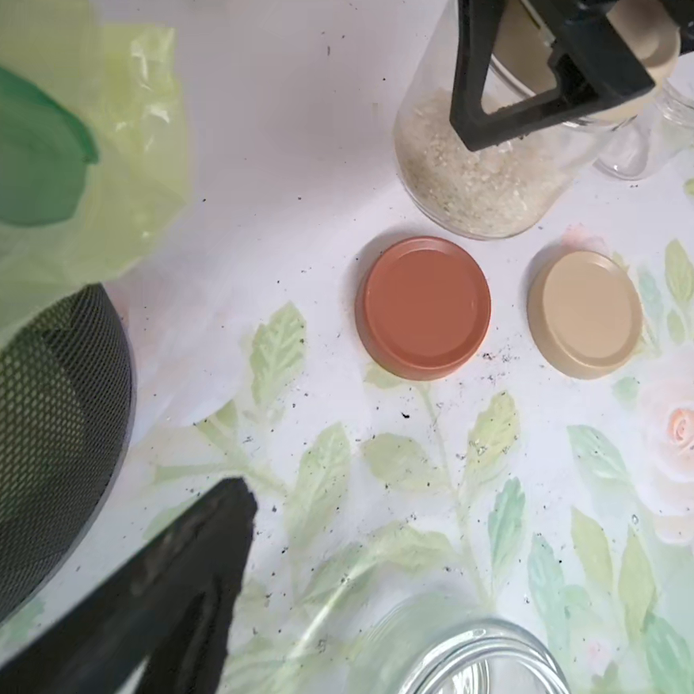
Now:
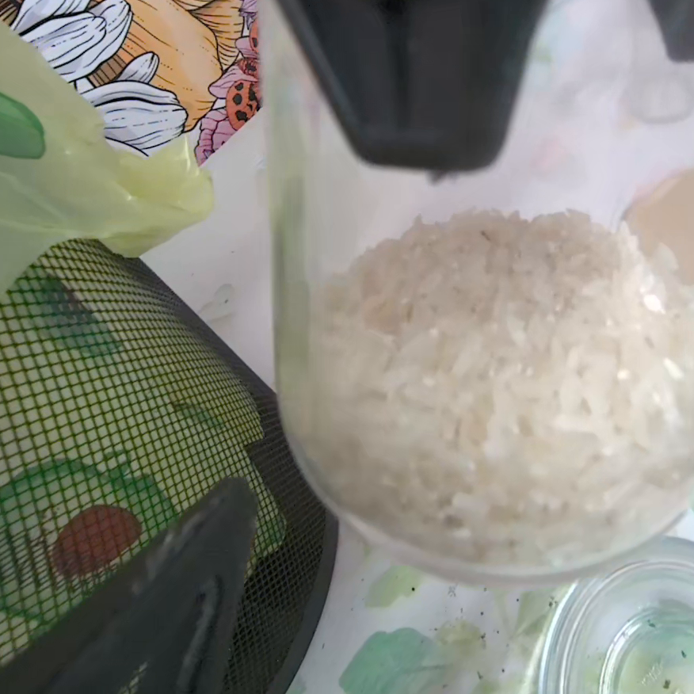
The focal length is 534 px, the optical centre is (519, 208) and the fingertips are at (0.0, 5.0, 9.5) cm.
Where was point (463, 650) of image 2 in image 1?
[247, 605]
